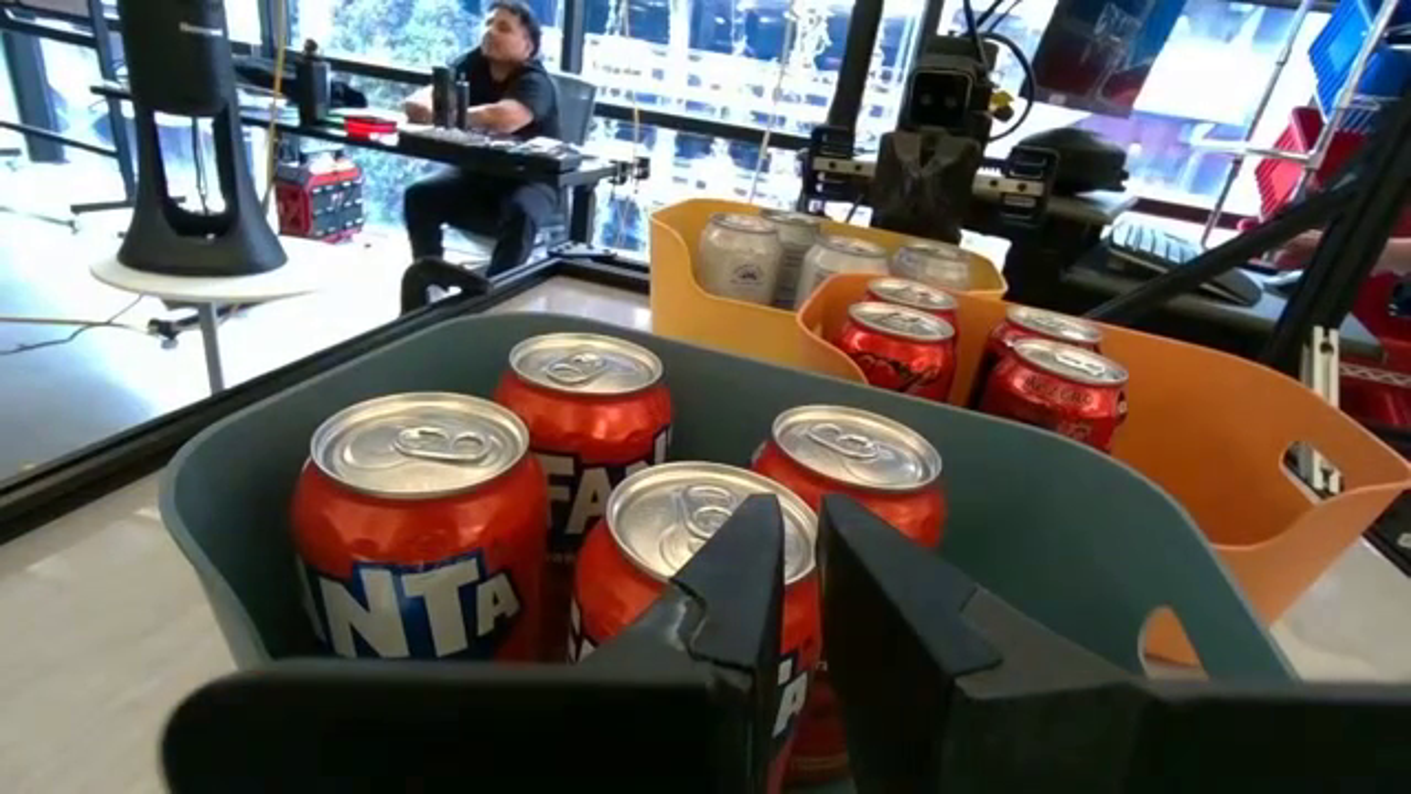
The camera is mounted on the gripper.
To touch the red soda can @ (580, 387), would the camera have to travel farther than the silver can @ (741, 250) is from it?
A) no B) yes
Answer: A)
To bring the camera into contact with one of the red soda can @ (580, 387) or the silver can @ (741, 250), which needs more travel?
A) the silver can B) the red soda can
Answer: A)
